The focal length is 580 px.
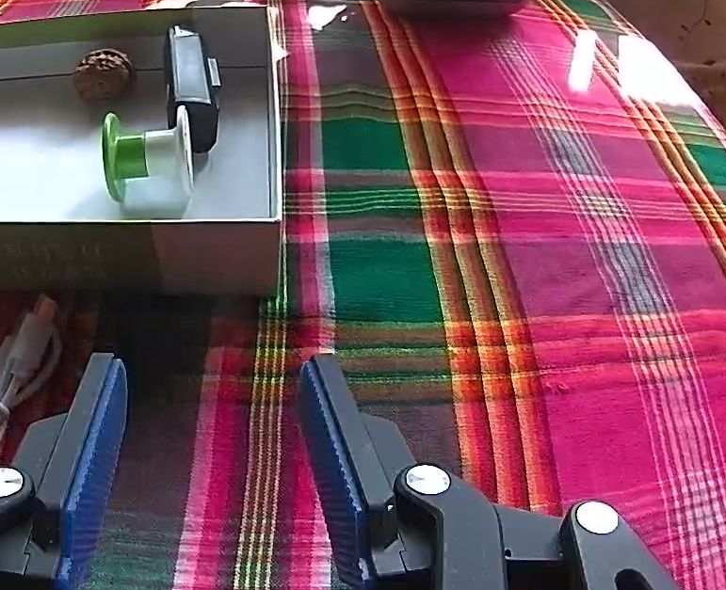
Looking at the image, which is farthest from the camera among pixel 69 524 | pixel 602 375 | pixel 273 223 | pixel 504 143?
pixel 504 143

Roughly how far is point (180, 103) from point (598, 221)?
18.0cm

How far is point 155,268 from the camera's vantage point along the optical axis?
0.170 meters

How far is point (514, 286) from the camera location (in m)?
0.207

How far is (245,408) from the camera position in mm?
165

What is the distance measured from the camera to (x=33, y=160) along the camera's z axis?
0.214 metres

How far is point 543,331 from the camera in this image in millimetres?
196

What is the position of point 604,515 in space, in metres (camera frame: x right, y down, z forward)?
(0.039, 0.034, 0.081)

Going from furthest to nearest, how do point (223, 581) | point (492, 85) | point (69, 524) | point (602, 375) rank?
point (492, 85), point (602, 375), point (223, 581), point (69, 524)

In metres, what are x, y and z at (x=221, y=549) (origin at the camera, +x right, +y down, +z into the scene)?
(-0.033, 0.067, 0.139)

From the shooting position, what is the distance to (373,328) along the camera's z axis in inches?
7.38

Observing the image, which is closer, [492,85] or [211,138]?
[211,138]

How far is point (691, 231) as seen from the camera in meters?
0.241

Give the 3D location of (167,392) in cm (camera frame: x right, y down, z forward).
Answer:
(-5.7, 3.0, 16.3)

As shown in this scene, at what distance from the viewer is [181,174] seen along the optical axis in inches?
7.56

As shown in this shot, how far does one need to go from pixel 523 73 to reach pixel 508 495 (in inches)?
9.38

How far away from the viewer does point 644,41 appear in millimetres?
373

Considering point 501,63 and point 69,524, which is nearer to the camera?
point 69,524

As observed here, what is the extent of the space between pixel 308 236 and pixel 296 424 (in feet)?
0.240

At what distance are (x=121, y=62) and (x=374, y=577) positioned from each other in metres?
0.238

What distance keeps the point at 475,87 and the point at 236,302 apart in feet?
0.600

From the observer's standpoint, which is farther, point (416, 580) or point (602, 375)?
point (602, 375)
